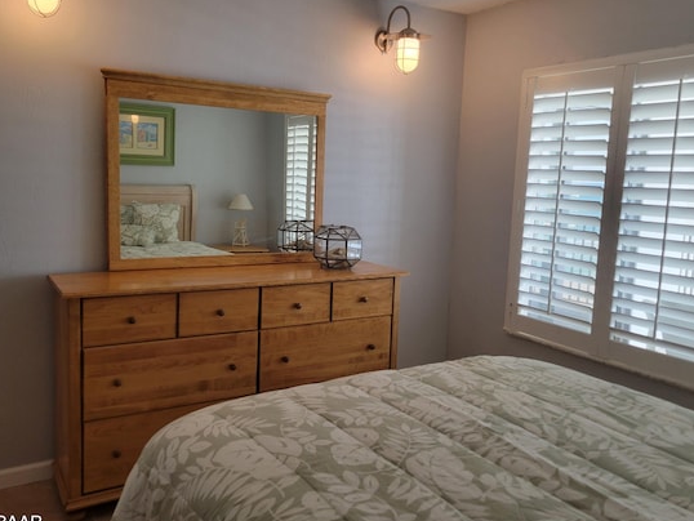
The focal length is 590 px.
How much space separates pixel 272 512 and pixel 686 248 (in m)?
2.23

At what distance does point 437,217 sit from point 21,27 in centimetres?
249

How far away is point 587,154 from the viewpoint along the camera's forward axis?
300 cm

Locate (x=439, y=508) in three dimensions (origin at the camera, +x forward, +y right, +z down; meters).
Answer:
(1.18, 0.18, 0.48)

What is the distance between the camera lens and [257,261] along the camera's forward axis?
122 inches

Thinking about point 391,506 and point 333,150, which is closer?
point 391,506

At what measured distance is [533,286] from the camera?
11.0 feet

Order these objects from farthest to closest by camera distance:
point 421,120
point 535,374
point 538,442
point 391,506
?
point 421,120 → point 535,374 → point 538,442 → point 391,506

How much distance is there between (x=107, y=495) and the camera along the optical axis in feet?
7.86

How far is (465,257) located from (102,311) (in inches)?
91.1

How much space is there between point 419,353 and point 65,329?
2.25 meters

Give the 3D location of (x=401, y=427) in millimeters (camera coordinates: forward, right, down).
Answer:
(1539, 140, 427)

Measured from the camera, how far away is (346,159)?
134 inches

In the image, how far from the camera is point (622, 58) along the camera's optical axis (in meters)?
2.84

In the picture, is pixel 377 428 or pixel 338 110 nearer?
pixel 377 428

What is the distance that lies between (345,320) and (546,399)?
1.27 meters

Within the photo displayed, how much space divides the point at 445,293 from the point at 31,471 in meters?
2.53

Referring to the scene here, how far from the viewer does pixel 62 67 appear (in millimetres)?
2528

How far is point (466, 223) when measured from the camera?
3813 mm

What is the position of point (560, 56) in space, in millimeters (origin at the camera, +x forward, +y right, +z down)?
(3169, 1145, -1098)

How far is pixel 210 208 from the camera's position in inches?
116

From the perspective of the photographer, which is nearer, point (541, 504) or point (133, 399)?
point (541, 504)

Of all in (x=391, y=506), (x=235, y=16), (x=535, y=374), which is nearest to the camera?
(x=391, y=506)
